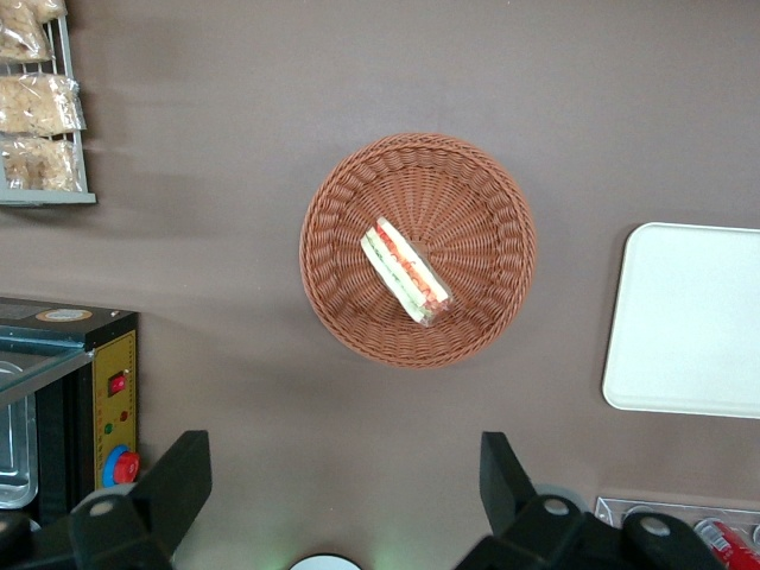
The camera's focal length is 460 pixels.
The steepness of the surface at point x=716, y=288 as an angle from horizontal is 0 deg.
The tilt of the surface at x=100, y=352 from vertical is 1 deg.
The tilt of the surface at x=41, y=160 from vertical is 85 deg.
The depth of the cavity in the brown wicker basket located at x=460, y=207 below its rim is 1.7 in.
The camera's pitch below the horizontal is 80 deg.
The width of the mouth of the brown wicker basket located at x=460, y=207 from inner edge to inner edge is 10.8 in.
